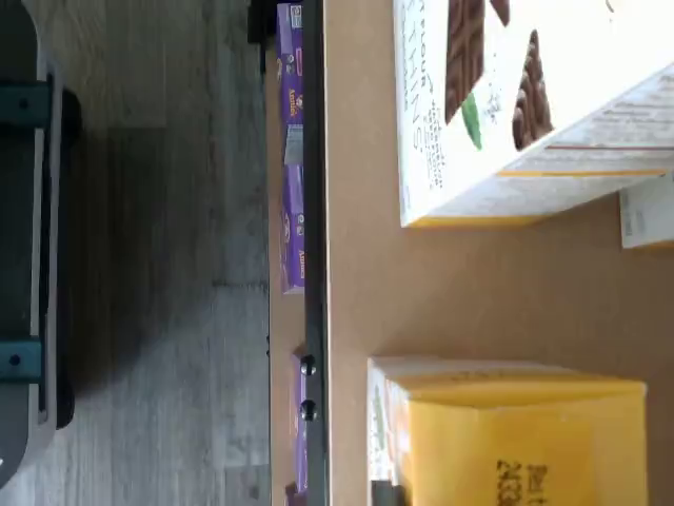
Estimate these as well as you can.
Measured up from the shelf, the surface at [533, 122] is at 123 mm.
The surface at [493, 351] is 0 mm above the shelf.
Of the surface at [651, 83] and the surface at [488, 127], the surface at [651, 83] is higher.
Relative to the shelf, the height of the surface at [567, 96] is 137 mm.
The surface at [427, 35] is 56 mm above the shelf.
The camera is 246 mm above the shelf.
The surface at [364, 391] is 0 mm above the shelf.
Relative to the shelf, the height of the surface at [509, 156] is 109 mm.
